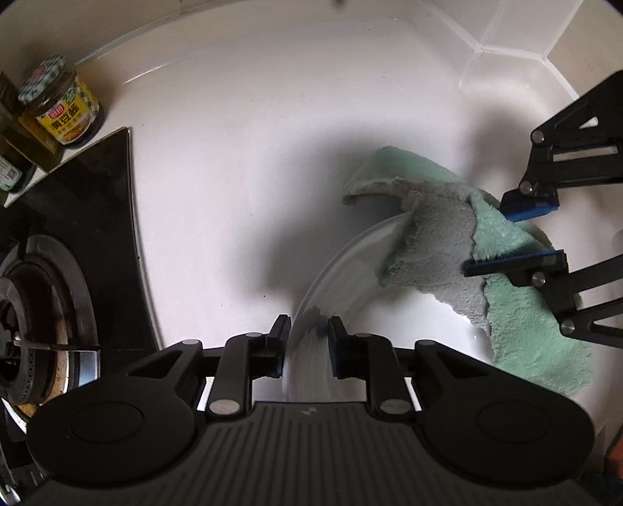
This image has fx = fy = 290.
<question>Checking: how far is the spot at (371, 350) from my camera right now?</question>
<answer>~9.2 centimetres</answer>
<question>The spot at (204, 233) nearer to the lens than the spot at (461, 369)?</question>
<answer>Nope</answer>
<question>What depth does the camera see the spot at (127, 130) at?</question>
<answer>~23.8 centimetres</answer>
<question>I want to know how far the spot at (200, 23) is from the camera.</question>
<answer>~27.4 centimetres</answer>
